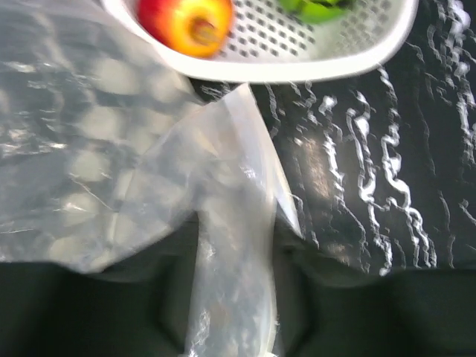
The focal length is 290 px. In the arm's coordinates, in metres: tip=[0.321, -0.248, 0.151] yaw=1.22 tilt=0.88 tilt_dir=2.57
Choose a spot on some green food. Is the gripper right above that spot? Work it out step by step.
Green food: pixel (311, 11)
Where the gripper would land: (201, 198)
Error right in the picture ≈ 0.085 m
Error up in the picture ≈ 0.163 m
Picture right, in the arm's axes = (cos(yaw), sin(yaw)) = (cos(1.22), sin(1.22)) = (0.344, 0.939)
Picture up, in the arm's axes = (-sin(yaw), cos(yaw)) = (-0.939, 0.344)
Move = error right × picture right + error up × picture up = 0.085 × (0.344, 0.939) + 0.163 × (-0.939, 0.344) = (-0.124, 0.136) m
Goal = tip + move = (0.321, -0.248) + (-0.124, 0.136) = (0.197, -0.112) m
Length of the move = √((-0.124)² + 0.136²) = 0.184 m
Lined up (within 0.02 m)? 0.184 ≥ 0.02, so no
